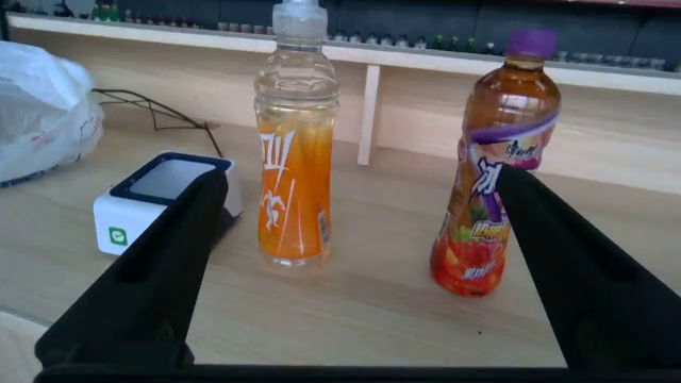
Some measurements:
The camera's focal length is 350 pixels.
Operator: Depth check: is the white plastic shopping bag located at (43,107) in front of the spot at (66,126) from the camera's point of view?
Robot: no
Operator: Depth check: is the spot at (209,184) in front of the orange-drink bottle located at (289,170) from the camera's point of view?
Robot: yes
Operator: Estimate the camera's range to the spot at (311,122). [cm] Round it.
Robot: 26 cm
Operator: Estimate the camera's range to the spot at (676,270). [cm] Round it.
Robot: 37 cm
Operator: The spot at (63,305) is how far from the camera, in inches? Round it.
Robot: 11 in
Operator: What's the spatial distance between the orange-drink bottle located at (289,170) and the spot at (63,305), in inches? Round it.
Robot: 9 in
